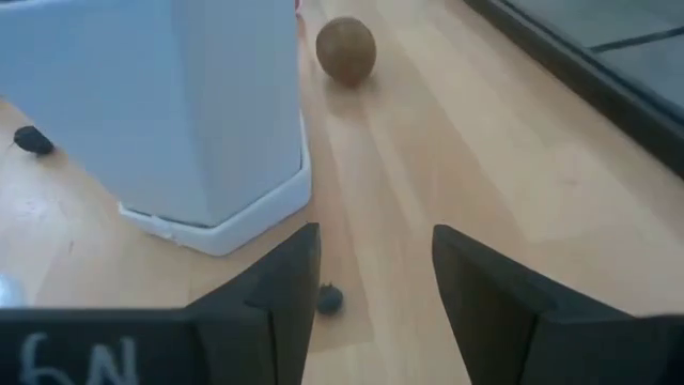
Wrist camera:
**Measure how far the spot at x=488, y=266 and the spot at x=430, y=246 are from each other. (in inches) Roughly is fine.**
4 inches.

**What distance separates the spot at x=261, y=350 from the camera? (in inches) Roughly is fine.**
2 inches.

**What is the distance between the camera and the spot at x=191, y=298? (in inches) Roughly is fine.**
7 inches.

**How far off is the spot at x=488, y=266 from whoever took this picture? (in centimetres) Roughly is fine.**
8 centimetres.

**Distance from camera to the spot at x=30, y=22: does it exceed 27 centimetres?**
No.

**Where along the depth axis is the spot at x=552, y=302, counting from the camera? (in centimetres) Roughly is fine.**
6 centimetres.

